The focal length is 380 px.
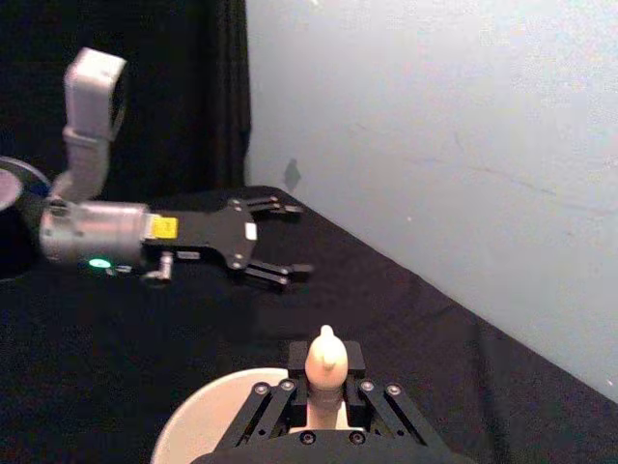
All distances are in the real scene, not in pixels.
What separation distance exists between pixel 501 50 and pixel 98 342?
527 mm

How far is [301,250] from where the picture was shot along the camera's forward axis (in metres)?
0.613

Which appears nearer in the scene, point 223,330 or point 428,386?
point 428,386

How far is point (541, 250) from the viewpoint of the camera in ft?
1.346

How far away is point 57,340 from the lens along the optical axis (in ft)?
1.269

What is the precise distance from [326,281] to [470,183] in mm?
227

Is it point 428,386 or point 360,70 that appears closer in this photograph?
point 428,386

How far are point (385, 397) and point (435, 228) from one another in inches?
16.95

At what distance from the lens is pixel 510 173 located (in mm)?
425

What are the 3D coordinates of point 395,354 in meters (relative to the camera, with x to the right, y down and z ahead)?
(0.095, 0.131, 0.407)

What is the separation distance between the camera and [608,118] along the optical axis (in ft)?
1.113

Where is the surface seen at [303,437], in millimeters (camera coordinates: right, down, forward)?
(-1, 53, 98)

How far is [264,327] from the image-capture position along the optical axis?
43.7 cm

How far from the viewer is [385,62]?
1.793 ft

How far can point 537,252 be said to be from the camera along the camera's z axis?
0.415m

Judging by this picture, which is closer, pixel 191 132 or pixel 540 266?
pixel 540 266

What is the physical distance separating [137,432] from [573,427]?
37.5 centimetres
